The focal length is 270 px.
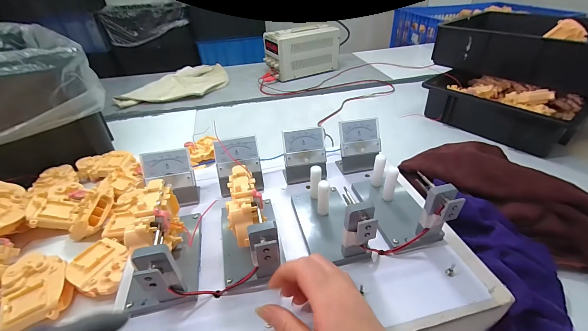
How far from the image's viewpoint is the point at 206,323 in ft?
0.857

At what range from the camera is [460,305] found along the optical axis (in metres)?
0.271

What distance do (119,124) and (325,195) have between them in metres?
0.642

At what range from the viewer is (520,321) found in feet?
1.001

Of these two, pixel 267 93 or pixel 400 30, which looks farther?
pixel 400 30

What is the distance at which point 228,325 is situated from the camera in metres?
0.258

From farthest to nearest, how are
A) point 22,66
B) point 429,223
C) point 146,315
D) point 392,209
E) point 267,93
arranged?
point 267,93 > point 22,66 > point 392,209 > point 429,223 > point 146,315

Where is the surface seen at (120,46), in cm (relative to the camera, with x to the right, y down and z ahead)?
(-108.7, -74.4, 170.0)

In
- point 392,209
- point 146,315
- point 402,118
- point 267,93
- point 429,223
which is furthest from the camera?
point 267,93

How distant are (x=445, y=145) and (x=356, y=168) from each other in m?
0.210

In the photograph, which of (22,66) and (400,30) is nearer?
(22,66)

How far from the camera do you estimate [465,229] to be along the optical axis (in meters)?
0.420

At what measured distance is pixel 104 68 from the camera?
5.685 ft

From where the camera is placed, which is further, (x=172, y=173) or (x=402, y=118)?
(x=402, y=118)

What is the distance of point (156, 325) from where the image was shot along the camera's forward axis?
0.857 feet

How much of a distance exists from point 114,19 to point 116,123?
137.9 cm

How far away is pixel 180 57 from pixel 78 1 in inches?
23.10

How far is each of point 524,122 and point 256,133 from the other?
59.4 centimetres

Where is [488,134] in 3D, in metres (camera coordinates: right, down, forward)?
(0.446, -0.072, 0.624)

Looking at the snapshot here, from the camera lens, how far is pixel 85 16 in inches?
63.20

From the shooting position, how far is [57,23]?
5.146 ft

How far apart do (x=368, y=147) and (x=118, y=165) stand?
0.478 metres

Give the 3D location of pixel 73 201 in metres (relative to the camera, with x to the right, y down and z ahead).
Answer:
(-0.447, 0.073, 0.550)
